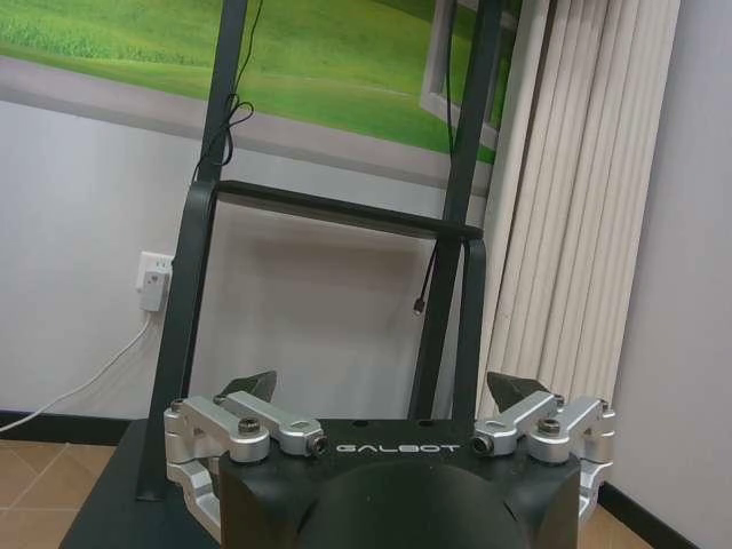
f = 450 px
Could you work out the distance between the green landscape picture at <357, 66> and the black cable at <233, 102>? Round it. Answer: 30 centimeters
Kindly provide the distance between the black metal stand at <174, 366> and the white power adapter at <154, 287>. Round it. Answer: 30 centimeters
